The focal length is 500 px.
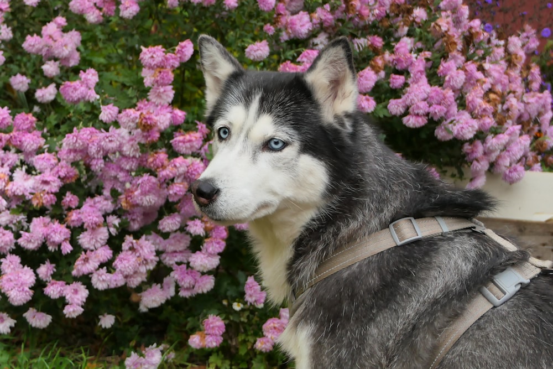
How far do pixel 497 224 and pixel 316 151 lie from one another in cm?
263

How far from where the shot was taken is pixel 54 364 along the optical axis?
132 inches

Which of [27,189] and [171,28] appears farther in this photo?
[171,28]

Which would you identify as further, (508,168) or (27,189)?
(508,168)

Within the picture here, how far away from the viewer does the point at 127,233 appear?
11.5 feet

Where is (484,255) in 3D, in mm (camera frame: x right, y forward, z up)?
(906, 2176, -308)

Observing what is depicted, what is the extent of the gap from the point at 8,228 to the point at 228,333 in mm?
1653

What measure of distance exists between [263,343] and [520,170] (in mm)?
2718

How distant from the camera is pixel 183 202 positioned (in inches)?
129

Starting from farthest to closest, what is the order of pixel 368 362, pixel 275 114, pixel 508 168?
pixel 508 168
pixel 275 114
pixel 368 362

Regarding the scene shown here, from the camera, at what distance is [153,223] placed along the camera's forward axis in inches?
136

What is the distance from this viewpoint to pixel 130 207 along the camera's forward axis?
3174mm

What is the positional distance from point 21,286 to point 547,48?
738cm

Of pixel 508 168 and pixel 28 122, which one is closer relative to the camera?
pixel 28 122

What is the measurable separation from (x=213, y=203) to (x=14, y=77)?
2096mm

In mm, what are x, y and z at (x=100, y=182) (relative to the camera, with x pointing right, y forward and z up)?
(-1172, 3340, 11)

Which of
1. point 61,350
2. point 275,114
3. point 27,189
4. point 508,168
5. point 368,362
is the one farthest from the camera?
point 508,168

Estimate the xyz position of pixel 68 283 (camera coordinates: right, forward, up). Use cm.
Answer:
(-139, 334, -66)

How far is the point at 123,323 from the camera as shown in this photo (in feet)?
12.6

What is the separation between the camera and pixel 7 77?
350 centimetres

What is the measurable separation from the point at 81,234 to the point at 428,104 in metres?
2.67

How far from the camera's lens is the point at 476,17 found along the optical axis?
5.85 metres

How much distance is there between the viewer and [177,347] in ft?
12.5
